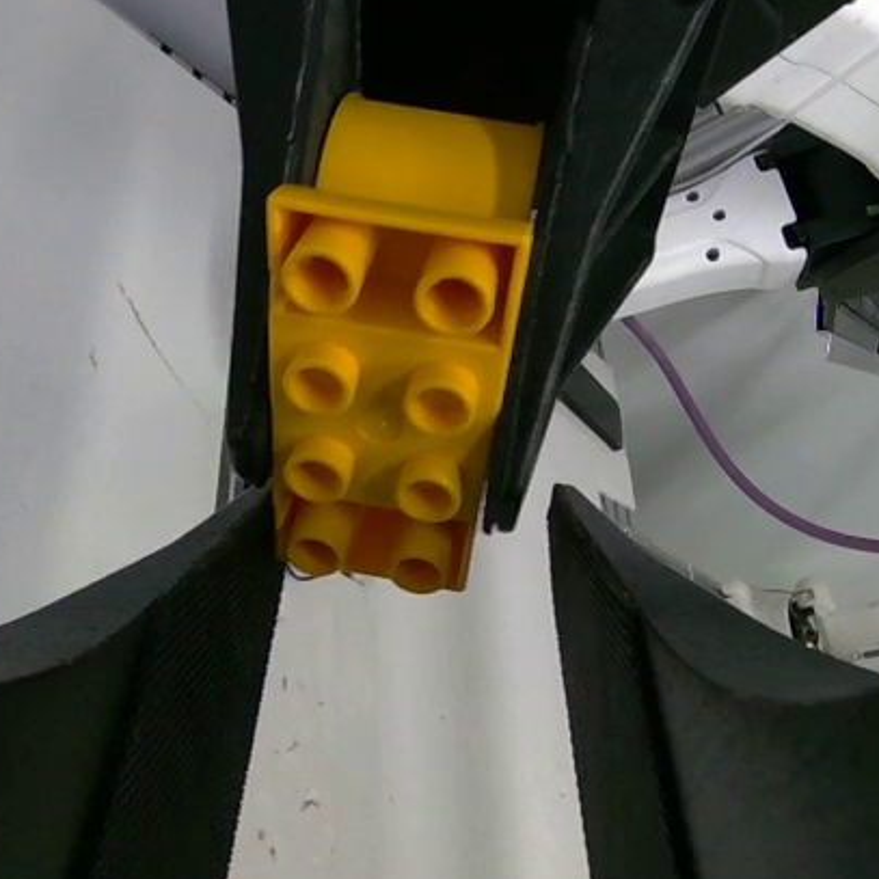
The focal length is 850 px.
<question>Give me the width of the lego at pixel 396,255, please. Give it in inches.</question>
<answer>Approximately 1.3 in</answer>
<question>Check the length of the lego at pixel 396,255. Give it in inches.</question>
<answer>Approximately 2.7 in</answer>
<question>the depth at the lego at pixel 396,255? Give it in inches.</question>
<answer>Approximately 4.4 in</answer>
